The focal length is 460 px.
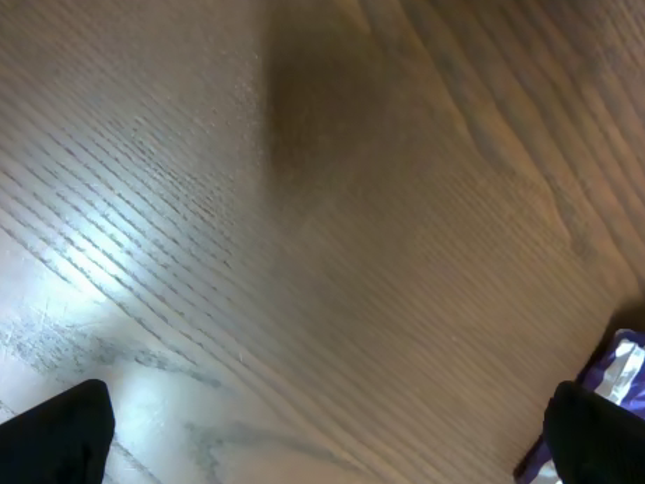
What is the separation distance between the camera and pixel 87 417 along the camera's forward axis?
8.7 cm

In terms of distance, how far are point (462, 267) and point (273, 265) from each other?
0.10 m

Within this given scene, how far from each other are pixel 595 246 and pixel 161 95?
0.25 metres

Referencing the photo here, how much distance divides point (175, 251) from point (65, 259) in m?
0.05

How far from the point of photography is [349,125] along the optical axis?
219 millimetres

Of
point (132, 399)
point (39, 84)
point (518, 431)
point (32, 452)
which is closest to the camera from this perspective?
point (32, 452)

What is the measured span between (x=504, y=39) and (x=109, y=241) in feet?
0.70

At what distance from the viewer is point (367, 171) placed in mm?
227

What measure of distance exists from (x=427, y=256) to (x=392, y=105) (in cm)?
8.1

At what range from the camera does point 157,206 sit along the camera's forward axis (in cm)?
21.5

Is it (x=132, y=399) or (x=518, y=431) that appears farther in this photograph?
(x=518, y=431)

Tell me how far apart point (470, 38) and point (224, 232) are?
0.15 meters

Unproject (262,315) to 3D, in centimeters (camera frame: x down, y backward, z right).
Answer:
(3.8, -23.8, -3.1)

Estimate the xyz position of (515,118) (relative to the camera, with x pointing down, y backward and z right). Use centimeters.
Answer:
(-6.4, -23.2, 9.9)

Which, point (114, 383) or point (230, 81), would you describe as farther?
point (114, 383)

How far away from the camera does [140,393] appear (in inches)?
9.43

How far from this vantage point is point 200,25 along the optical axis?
0.20 m

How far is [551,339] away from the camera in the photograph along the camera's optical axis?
0.27 m

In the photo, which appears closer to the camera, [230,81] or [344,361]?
[230,81]

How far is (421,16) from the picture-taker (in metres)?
0.21

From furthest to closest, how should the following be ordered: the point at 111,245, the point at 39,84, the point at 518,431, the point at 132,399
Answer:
the point at 518,431 → the point at 132,399 → the point at 111,245 → the point at 39,84

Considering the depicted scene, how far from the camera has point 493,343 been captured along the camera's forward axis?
26.6 centimetres

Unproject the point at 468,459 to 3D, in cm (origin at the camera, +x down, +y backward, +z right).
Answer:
(13.9, -28.7, 9.3)
